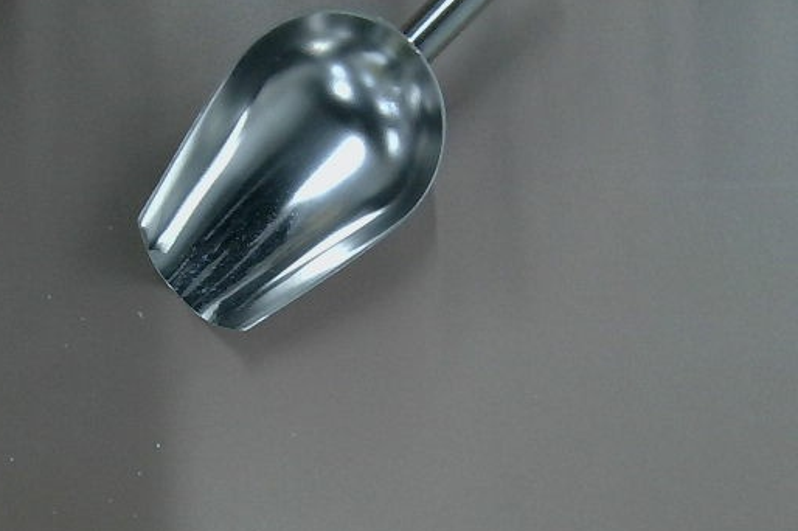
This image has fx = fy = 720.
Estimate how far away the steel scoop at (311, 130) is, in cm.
30.4
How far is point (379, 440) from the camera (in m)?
0.34
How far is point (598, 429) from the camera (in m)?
0.34
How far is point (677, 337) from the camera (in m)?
0.34
